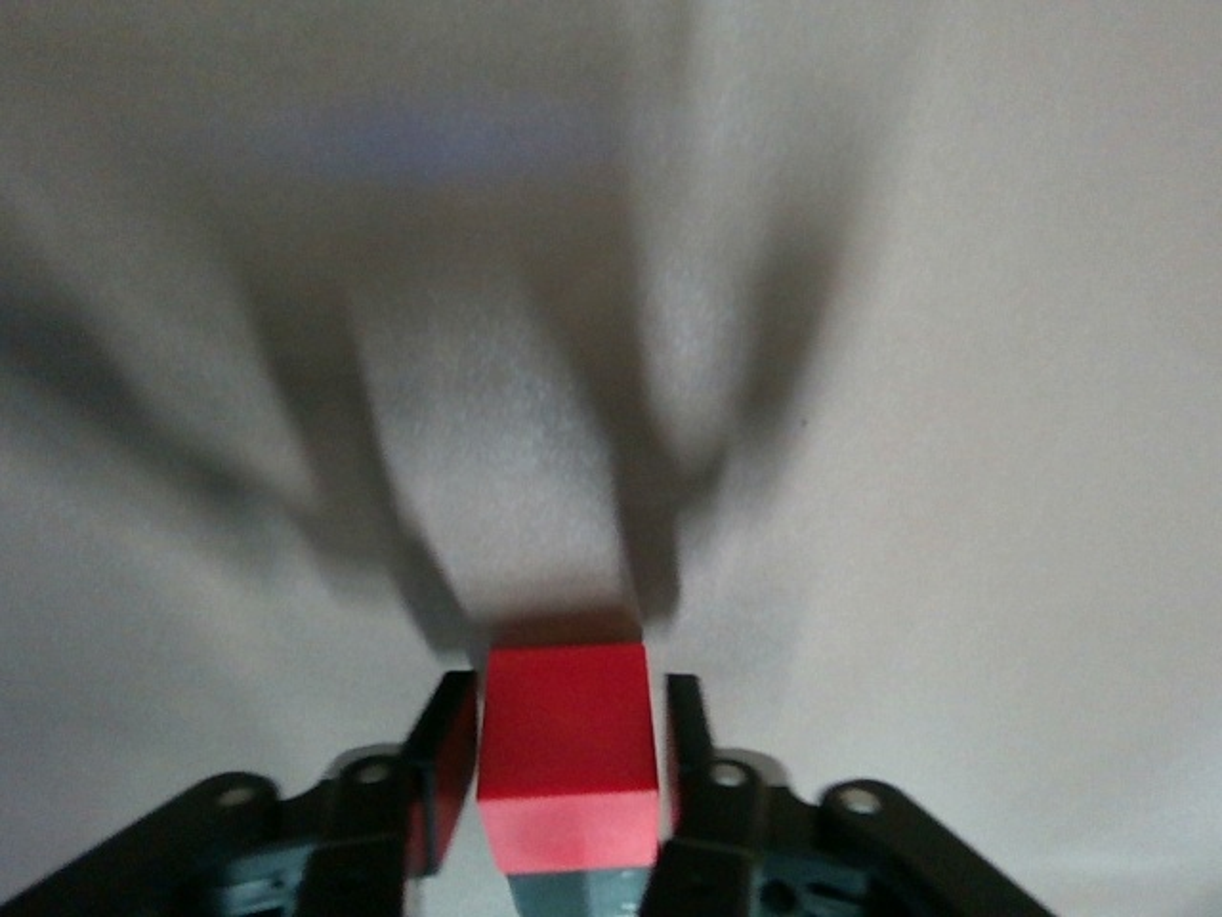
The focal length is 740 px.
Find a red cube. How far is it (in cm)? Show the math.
Position in the image: (566, 797)
Edge pixels: (561, 646), (571, 869)
Size in the image = sqrt((571 - 561)^2 + (869 - 646)^2) = 223 px
True size: about 4.4 cm
Distance = focal length * true size / size in the image = 740 * 4.4 / 223 = 14.6 cm
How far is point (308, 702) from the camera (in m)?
0.17
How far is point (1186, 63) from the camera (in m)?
0.10
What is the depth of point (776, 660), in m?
0.17
